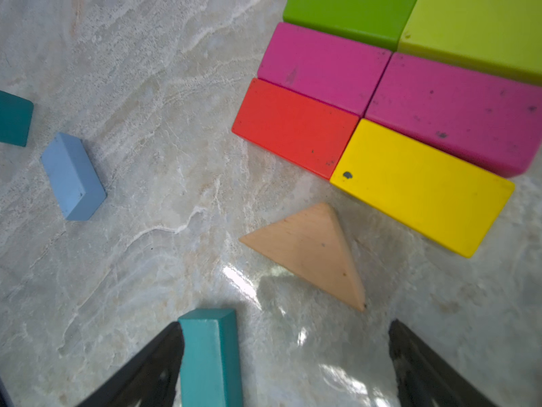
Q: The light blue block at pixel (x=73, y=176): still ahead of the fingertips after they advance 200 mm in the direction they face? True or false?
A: false
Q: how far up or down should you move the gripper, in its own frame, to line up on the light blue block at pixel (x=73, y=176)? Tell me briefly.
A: The gripper should go 31 mm up.
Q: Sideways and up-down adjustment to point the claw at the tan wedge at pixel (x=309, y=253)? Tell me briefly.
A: Translate 7 mm to the right and 31 mm up.
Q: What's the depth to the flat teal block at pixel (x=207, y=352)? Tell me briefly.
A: The depth is 119 mm.
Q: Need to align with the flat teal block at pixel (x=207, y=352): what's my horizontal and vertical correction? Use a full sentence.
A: Move 43 mm to the left and 30 mm down to align with the flat teal block at pixel (x=207, y=352).
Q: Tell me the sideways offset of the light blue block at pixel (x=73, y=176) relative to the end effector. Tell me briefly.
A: 157 mm to the left, approximately.
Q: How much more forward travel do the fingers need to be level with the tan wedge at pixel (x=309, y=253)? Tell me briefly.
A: 10 mm forward.
